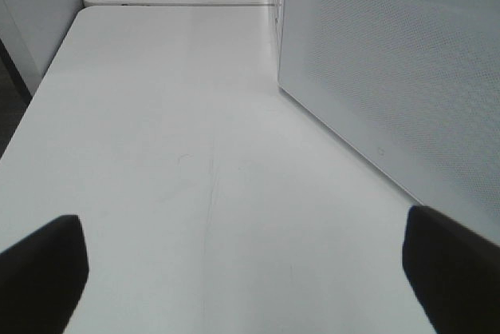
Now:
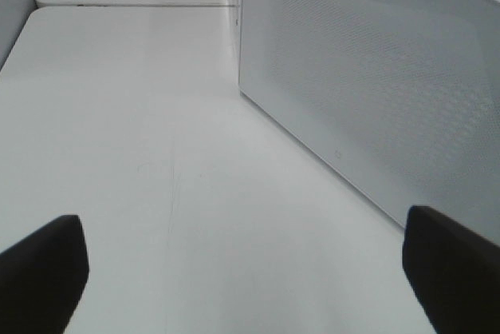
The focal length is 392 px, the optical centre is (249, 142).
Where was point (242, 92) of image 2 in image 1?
[281, 88]
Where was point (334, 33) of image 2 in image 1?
[383, 29]
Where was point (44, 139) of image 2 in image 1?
[92, 132]
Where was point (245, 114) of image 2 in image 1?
[284, 112]
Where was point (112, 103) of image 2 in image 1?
[155, 99]
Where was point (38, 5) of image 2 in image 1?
[85, 5]
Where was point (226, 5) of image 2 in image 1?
[266, 4]
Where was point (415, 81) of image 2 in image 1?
[469, 79]
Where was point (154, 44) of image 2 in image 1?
[195, 42]
